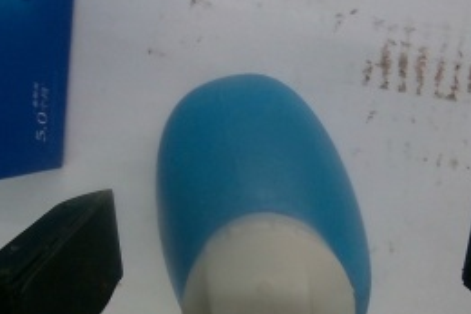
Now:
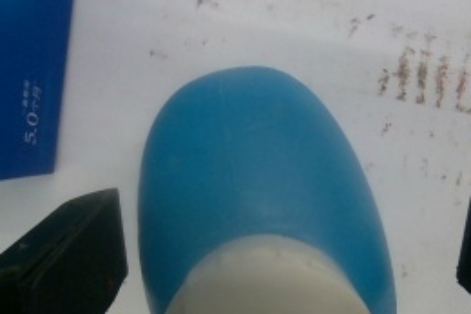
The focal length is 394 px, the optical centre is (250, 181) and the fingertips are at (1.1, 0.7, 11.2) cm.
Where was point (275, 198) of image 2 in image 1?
[270, 184]
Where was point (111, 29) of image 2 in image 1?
[110, 30]
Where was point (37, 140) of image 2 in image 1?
[47, 137]
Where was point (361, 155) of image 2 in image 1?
[348, 141]
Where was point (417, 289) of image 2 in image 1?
[402, 263]
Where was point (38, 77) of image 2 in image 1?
[46, 78]
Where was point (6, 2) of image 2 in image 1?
[13, 10]
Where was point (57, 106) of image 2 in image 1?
[62, 104]
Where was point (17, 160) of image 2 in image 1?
[28, 157]
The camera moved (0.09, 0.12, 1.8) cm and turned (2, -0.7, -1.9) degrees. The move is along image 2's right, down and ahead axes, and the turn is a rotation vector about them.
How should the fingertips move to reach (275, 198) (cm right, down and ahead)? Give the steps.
Match in image 1: (270, 184)
Lens distortion: small
Corrected for the turn = (270, 184) rotated by (-2, 0.7, 1.9) degrees = (275, 199)
Parallax in y = 199 - 198 = 1 px, too small to triangulate
Depth by eye ~ 8.4 cm
Right of the camera = (x - centre x) * depth / focal length = (275 - 250) * 8.4 / 394 = 0.5 cm
Down from the camera = (y - centre y) * depth / focal length = (198 - 181) * 8.4 / 394 = 0.4 cm
Offset = (right, down, depth) - fingertips = (0.5, 0.4, 8.4) - (1.1, 0.7, 11.2) = (-0.6, -0.3, -2.8) cm
Between the fingers? maybe
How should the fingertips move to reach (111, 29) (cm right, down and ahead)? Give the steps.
Match in image 1: (110, 30)
Lens distortion: small
Corrected for the turn = (110, 30) rotated by (-2, 0.7, 1.9) degrees = (122, 42)
Parallax in y = 42 - 29 = 13 px
Pixels from centre = 42 - 181 = -139 px
Depth = (focal length * move down - pixels from centre * move ahead) / parallax = (394 * 0.12 - (-139) * 1.8) / 13 = (47.28 - (-250.2)) / 13 = 297.48 / 13 = 22.9 cm
Right of the camera = (x - centre x) * depth / focal length = (111 - 250) * 22.9 / 394 = -8.1 cm
Down from the camera = (y - centre y) * depth / focal length = (29 - 181) * 22.9 / 394 = -8.8 cm
Offset = (right, down, depth) - fingertips = (-8.1, -8.8, 22.9) - (1.1, 0.7, 11.2) = (-9.2, -9.5, 11.7) cm
Between the fingers? no
